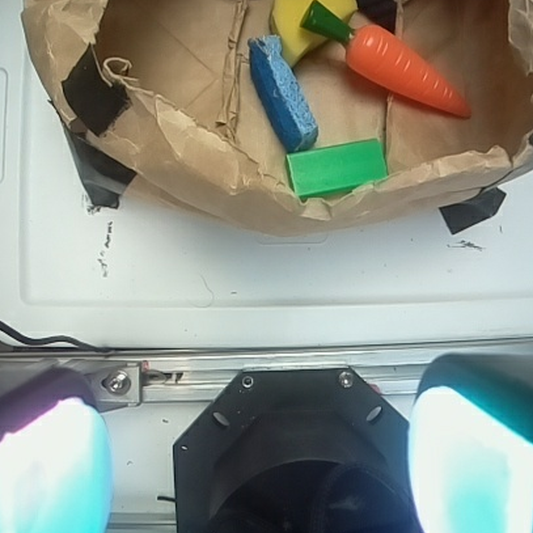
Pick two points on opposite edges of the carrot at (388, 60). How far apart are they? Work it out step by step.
Physical span ≈ 2.8 cm
Opposite edges: (375, 83), (401, 41)
Apparent span = √((401 − 375)² + (83 − 41)²) = 49 px
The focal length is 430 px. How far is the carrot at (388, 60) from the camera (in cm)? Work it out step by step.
Depth = focal length × physical span / apparent span = 430 × 2.8 / 49 = 24.6 cm
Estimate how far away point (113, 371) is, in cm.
26.9
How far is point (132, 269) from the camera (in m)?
0.28
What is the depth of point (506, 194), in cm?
27.4
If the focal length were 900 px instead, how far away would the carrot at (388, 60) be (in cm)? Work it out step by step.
Depth = focal length × physical span / apparent span = 900 × 2.8 / 49 = 51.4 cm
